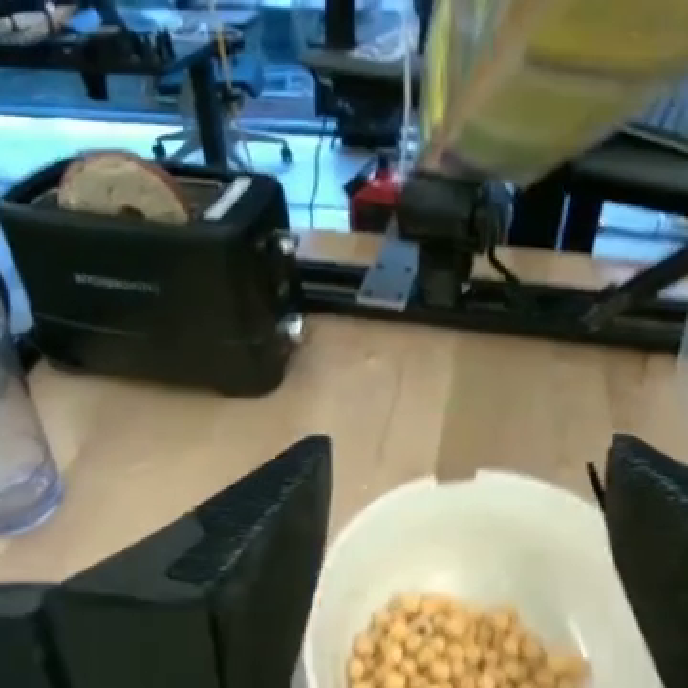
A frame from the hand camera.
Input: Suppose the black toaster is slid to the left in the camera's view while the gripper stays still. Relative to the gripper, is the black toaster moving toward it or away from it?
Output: Away from it
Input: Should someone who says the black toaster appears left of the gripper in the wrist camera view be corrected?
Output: No
